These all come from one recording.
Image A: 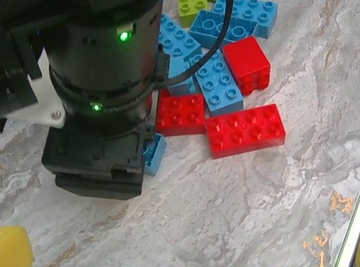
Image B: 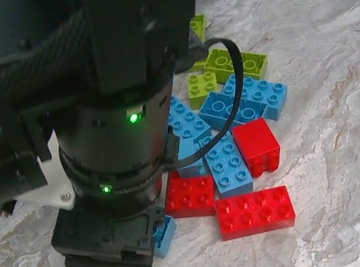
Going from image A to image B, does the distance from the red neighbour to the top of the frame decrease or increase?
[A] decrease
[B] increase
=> [B] increase
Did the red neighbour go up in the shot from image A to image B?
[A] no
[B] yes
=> [A] no
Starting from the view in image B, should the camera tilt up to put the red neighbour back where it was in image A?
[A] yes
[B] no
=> [B] no
